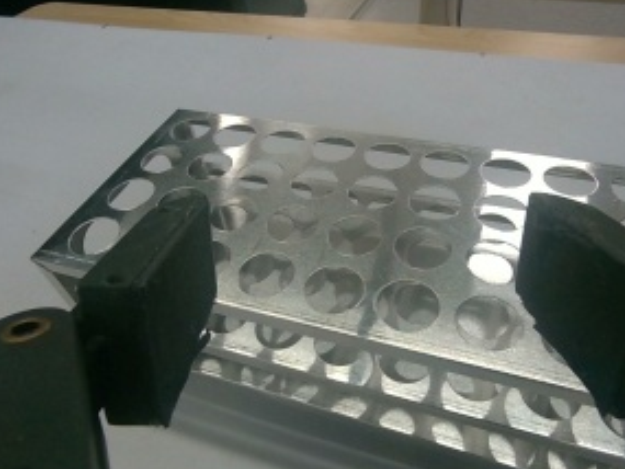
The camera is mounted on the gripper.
1. If I'm looking through this camera, how far away is point x=174, y=167?
about 201 millimeters
2. How far does point x=351, y=325 lie from the point of view of this shot?
about 138 millimeters
3. What depth would a depth sensor at the camera report for point x=152, y=224?
about 88 millimeters
4. distance camera point x=426, y=93
about 366 millimeters
5. What margin of depth does point x=457, y=9 have over point x=542, y=64?
about 1065 millimeters
